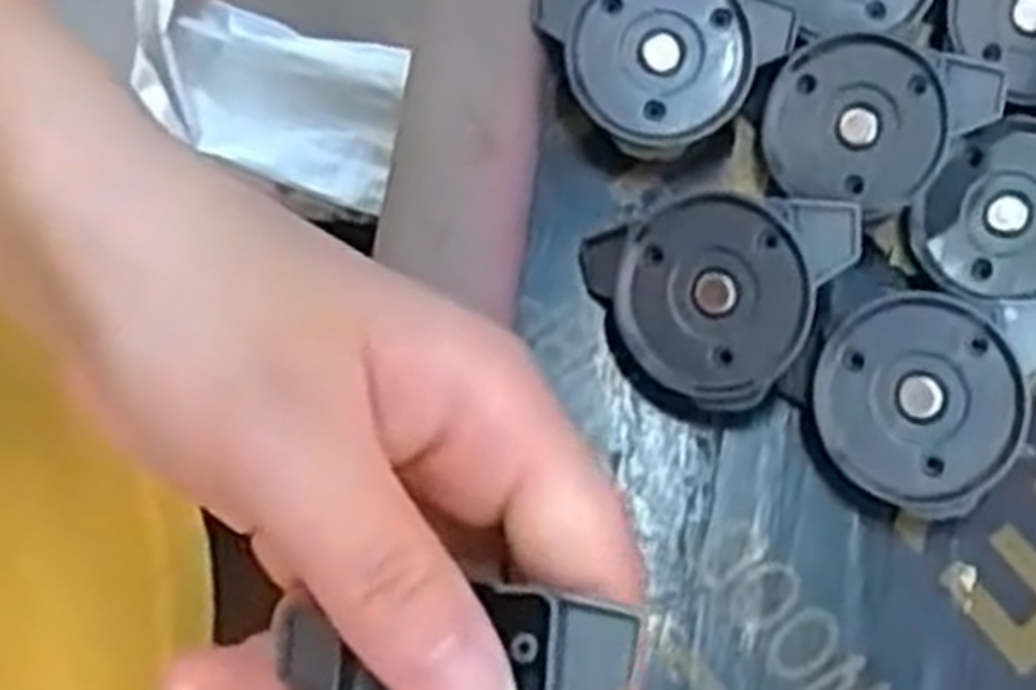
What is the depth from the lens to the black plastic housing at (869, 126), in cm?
30.9
